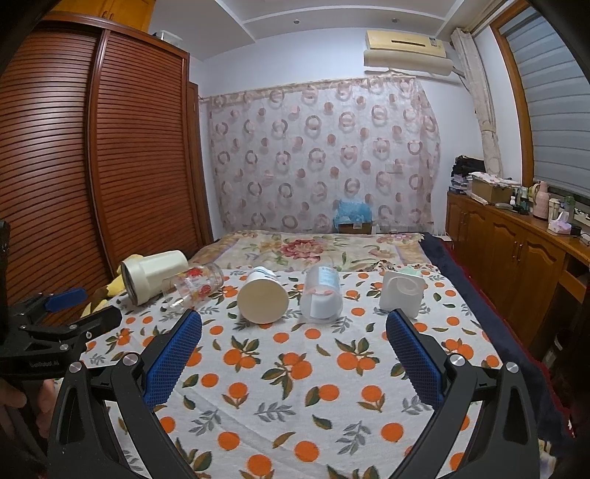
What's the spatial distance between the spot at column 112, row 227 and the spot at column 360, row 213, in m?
1.915 meters
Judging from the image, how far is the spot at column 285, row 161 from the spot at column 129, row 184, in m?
1.544 meters
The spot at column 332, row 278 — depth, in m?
0.322 meters
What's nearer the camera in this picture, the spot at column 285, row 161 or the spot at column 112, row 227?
the spot at column 112, row 227
